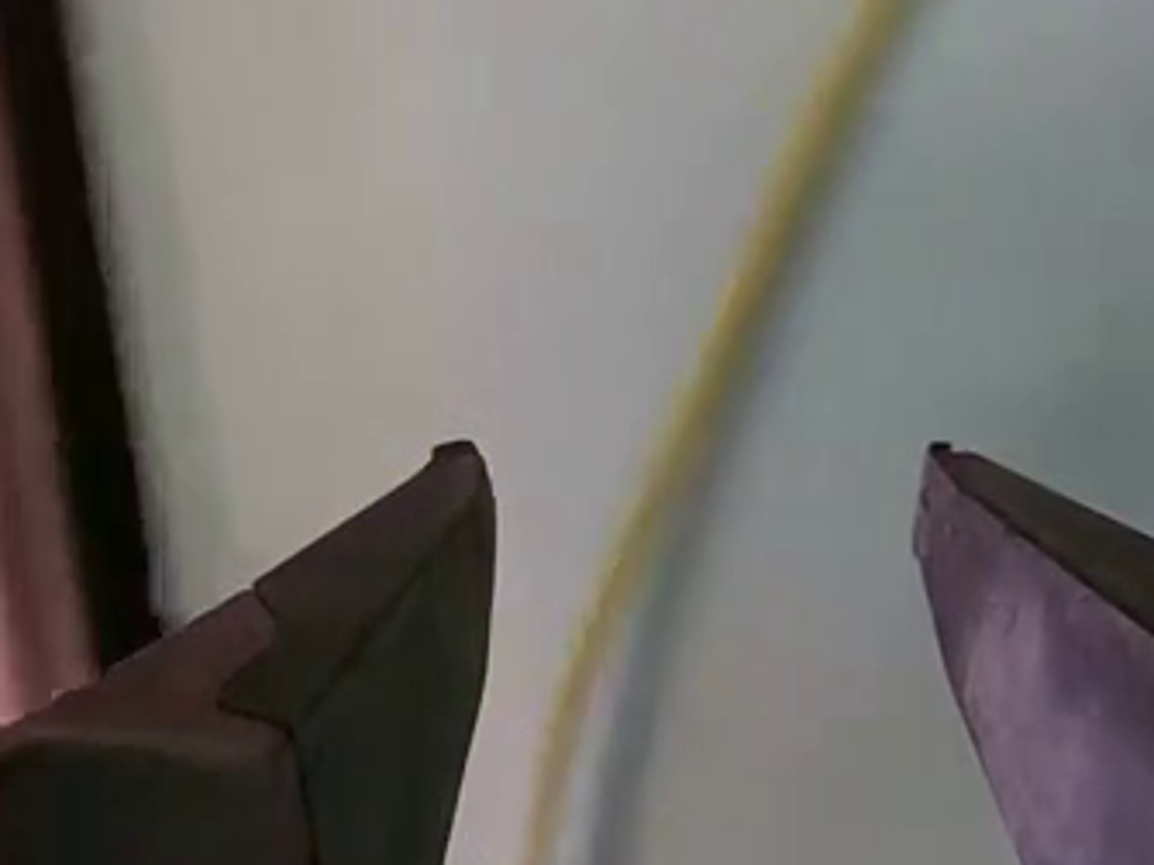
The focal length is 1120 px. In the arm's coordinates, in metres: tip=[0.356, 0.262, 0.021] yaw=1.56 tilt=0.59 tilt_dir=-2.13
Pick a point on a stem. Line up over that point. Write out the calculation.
Stem: pixel (783, 236)
Going straight down, the gripper lands at: (784, 462)
Error right in the image: about 0.001 m
Error up in the image: about 0.025 m
Image right, in the arm's axes = (cos(yaw), sin(yaw)) = (cos(1.56), sin(1.56)) = (0.011, 1.000)
Image up, in the arm's axes = (-sin(yaw), cos(yaw)) = (-1.000, 0.011)
Move = error right * image right + error up * image up = 0.001 * (0.011, 1.000) + 0.025 * (-1.000, 0.011) = (-0.025, 0.001) m
Target = tip + move = (0.356, 0.262) + (-0.025, 0.001) = (0.331, 0.263) m
Distance to move = sqrt((-0.025)^2 + 0.001^2) = 0.025 m
Lined up before the move (within 0.02 m)? 0.025 >= 0.02, so no
